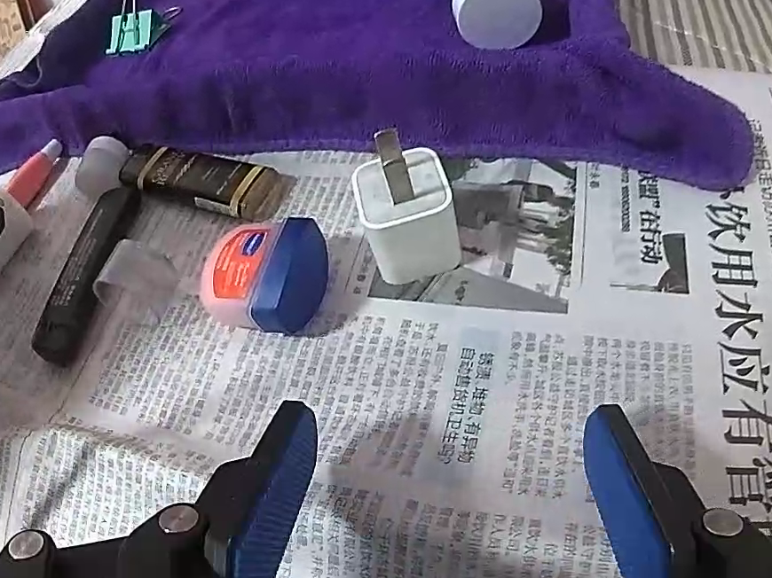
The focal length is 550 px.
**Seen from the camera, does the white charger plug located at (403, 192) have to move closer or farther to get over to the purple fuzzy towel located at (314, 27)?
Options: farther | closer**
farther

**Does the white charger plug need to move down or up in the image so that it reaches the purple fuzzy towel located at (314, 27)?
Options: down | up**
up

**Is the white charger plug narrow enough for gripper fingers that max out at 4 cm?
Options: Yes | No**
Yes

